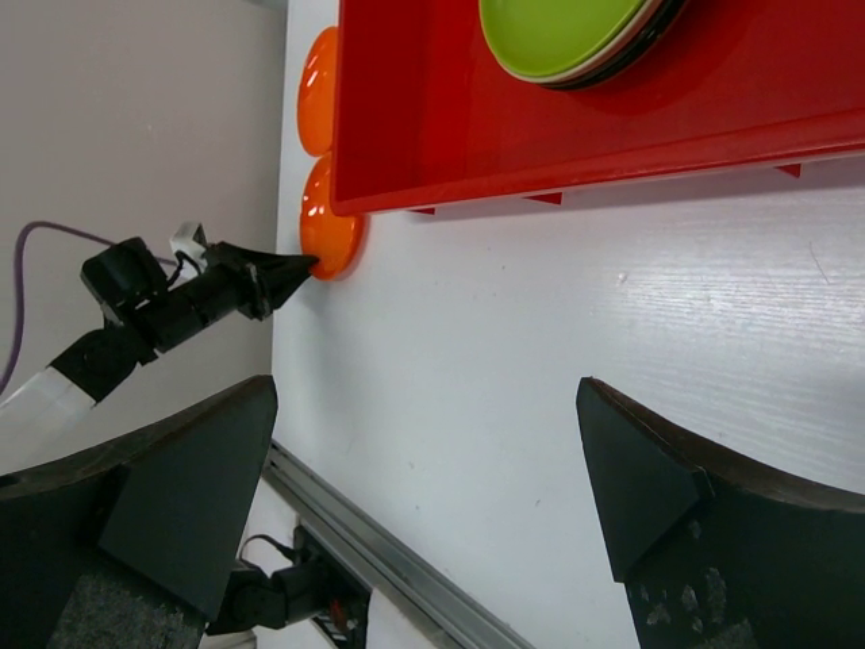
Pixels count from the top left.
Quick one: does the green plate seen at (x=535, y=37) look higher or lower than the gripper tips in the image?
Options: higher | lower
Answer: higher
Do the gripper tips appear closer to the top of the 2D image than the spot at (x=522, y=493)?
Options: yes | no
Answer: yes
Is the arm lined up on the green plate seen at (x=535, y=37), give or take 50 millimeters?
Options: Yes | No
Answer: No
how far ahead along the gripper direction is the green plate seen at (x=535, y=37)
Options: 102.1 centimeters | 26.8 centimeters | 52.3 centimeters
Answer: 26.8 centimeters
